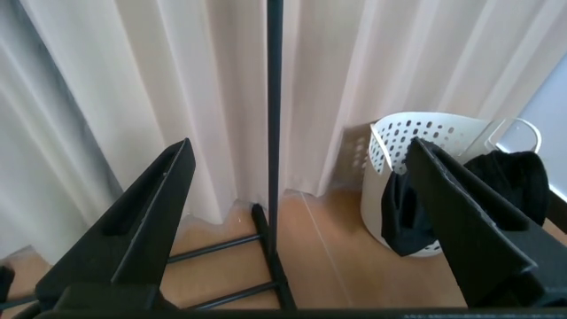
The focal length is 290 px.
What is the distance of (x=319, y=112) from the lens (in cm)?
81.5

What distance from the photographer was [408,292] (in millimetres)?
843

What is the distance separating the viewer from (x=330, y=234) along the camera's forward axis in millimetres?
975

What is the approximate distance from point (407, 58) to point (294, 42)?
0.303 m

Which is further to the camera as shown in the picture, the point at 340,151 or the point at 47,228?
the point at 340,151

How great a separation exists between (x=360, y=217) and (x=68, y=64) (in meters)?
0.912

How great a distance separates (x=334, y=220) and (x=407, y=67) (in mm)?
537

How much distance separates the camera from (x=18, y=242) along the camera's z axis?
2.687ft

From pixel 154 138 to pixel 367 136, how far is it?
640 mm

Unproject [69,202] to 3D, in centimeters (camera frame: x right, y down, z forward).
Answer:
(-57.7, 12.0, 78.3)

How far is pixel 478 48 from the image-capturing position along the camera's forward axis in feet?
2.638

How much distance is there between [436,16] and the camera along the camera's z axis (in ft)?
2.323

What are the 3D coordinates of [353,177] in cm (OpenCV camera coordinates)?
(26.8, 7.2, 109.1)

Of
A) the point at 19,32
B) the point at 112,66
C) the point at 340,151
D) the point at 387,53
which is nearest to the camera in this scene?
the point at 19,32

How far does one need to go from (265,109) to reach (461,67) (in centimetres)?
59.1

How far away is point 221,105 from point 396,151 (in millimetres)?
639

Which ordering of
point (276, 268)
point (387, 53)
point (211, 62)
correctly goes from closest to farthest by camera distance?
point (211, 62) → point (387, 53) → point (276, 268)

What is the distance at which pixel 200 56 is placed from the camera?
2.030ft

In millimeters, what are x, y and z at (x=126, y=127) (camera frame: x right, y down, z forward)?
(-348, -70, 647)

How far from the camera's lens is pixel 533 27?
0.792m

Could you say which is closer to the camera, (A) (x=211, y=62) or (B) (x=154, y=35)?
(B) (x=154, y=35)

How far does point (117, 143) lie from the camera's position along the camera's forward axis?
64.7 cm

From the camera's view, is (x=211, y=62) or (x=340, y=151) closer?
(x=211, y=62)
